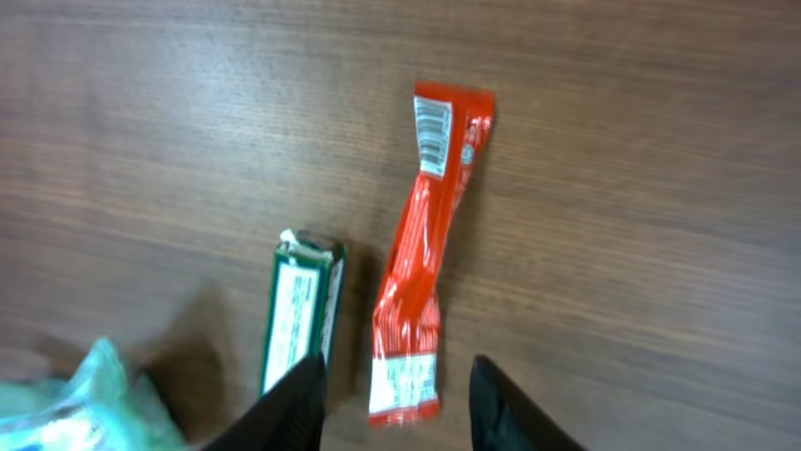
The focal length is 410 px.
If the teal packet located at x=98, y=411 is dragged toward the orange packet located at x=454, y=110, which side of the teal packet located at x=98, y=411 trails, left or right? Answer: left
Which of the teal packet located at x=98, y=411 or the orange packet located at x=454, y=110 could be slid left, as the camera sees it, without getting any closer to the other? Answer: the teal packet
